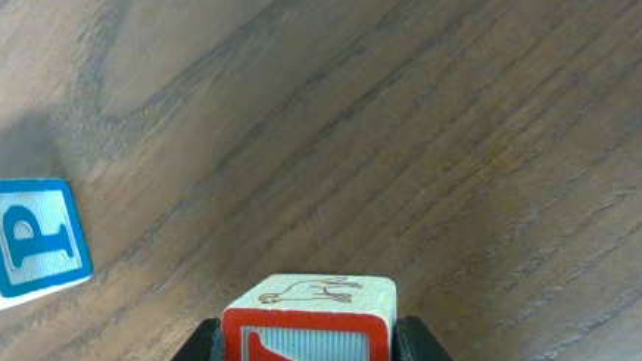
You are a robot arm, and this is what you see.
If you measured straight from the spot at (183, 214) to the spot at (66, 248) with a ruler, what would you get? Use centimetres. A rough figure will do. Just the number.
3
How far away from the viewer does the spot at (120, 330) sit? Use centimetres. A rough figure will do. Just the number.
13
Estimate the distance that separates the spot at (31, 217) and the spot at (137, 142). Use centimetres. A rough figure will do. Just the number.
3
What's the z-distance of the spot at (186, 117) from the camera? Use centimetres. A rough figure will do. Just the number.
12
